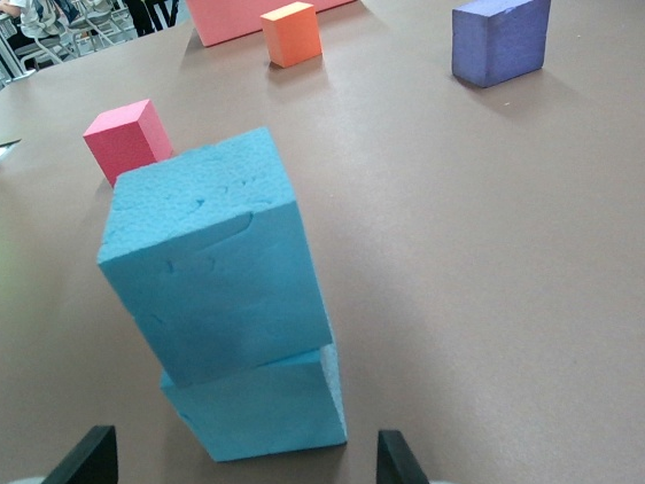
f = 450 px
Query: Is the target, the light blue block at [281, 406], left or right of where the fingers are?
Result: Right
